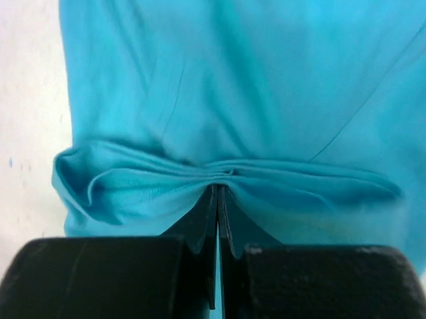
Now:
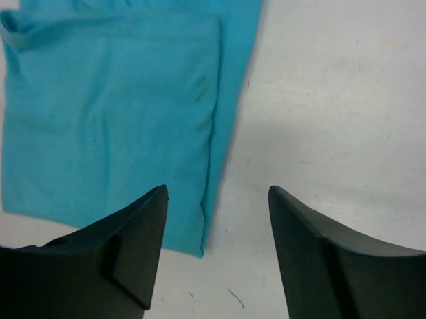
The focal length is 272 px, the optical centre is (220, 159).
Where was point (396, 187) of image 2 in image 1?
out of view
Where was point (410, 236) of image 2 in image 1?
out of view
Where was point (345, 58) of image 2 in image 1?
out of view
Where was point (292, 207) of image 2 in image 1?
on the gripper
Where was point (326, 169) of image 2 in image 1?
out of view
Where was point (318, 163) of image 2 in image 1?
out of view
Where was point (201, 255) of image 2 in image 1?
out of view
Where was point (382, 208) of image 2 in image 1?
out of view
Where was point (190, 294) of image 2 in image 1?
out of view
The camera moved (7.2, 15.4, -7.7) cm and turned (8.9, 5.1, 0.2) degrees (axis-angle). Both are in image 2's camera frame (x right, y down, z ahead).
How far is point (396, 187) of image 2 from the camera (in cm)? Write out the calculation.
Same point in image 1: out of view, so can't triangulate
Estimated depth: about 21.9 cm
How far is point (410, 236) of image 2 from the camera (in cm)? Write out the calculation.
Same point in image 1: out of view, so can't triangulate
Estimated depth: about 22.2 cm
